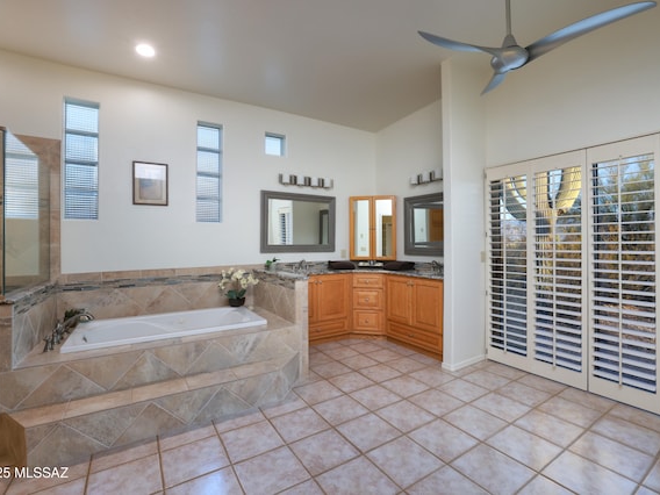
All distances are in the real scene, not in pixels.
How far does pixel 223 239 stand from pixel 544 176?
12.1 feet

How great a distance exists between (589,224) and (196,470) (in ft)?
11.7

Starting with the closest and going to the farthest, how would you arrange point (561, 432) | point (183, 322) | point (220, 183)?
point (561, 432)
point (183, 322)
point (220, 183)

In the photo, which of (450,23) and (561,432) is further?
(450,23)

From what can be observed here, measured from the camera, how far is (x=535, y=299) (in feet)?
10.3

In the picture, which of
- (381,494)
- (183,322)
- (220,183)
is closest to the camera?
(381,494)

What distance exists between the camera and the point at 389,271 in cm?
445

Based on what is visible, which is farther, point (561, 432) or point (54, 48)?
point (54, 48)

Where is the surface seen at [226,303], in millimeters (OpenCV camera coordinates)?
(-1309, 714, 4090)

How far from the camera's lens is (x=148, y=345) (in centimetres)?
261

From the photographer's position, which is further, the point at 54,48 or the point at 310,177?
the point at 310,177

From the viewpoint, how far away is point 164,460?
2.08 metres

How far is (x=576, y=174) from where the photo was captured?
9.32 feet

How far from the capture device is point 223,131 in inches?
165

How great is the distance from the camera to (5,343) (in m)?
2.22

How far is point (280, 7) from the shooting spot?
2550mm

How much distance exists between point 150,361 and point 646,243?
13.1ft

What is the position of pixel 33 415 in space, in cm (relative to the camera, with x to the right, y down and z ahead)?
(-191, 108, 212)

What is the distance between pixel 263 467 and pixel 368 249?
3.45 meters

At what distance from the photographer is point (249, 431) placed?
2.36 metres

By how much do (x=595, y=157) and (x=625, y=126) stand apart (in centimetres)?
29

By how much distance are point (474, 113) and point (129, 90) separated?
389cm

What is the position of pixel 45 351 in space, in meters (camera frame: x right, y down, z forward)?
(-2.16, 0.79, 2.50)
